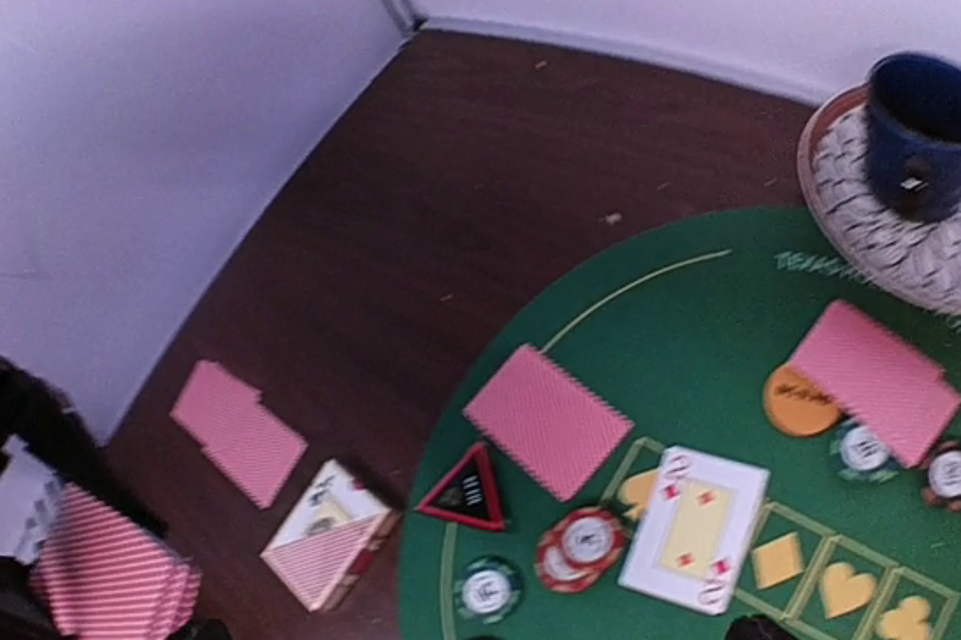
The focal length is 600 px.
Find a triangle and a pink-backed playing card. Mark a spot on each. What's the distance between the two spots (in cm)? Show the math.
Triangle: pixel (466, 498), depth ≈ 37.4 cm
Pink-backed playing card: pixel (552, 424), depth ≈ 38.4 cm
Difference across the image ≈ 7.3 cm
Depth difference = 38.4 - 37.4 = 1.0 cm
Distance = sqrt(difference across the image^2 + depth difference^2) = sqrt(7.3^2 + 1.0^2) = 7.4 cm
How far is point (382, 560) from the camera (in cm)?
39.1
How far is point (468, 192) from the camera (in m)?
0.504
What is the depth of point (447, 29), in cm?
63.7
